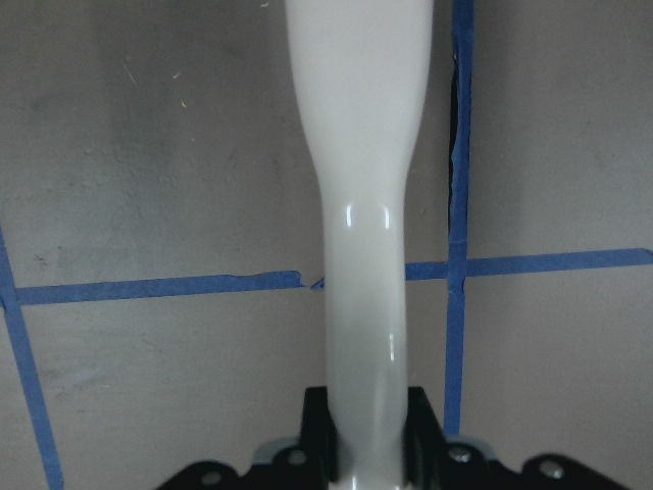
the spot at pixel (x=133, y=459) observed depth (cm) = 28.0
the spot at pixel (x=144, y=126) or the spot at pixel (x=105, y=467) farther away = spot at pixel (x=105, y=467)
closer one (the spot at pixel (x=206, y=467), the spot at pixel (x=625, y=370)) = spot at pixel (x=206, y=467)
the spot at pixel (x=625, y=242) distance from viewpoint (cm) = 25.4
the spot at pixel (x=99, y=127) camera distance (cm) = 22.5
